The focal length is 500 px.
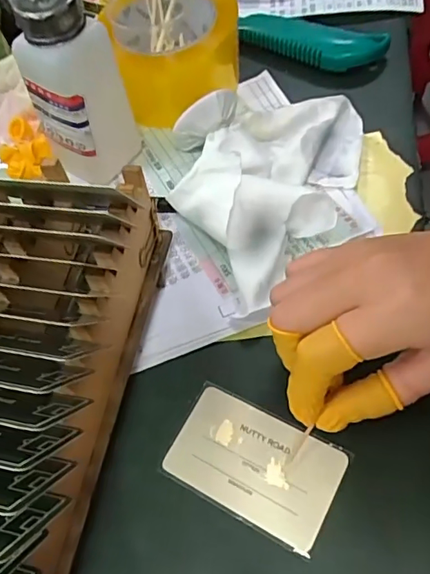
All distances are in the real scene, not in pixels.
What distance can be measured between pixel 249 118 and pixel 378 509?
0.879ft

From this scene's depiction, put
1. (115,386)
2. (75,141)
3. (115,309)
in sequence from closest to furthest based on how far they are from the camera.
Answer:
1. (115,386)
2. (115,309)
3. (75,141)

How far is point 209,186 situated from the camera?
32.9 cm

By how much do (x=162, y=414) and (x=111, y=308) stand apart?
0.246 feet

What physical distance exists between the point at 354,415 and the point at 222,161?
0.579 feet

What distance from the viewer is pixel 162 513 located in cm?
24.8

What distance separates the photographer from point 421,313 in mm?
209

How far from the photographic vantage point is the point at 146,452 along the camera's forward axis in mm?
266

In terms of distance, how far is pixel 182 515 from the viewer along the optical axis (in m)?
0.25

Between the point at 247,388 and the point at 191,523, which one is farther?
the point at 247,388

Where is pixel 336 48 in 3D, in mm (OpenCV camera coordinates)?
(94, -186, 412)

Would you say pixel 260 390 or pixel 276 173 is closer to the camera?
pixel 260 390

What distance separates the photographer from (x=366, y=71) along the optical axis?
41.8 centimetres

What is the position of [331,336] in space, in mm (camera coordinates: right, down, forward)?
(51, 22, 222)

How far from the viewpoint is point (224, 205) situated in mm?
322

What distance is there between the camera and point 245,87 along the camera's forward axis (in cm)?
42.0

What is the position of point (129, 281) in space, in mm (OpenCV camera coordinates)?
(-53, -3, 302)

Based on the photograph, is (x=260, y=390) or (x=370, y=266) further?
(x=260, y=390)

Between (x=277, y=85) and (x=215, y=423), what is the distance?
282 millimetres

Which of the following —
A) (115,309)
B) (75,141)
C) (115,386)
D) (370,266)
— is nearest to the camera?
(370,266)

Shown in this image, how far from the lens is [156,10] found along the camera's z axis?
40.3 cm

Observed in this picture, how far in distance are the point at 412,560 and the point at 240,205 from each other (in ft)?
0.71

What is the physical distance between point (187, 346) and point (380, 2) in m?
0.35
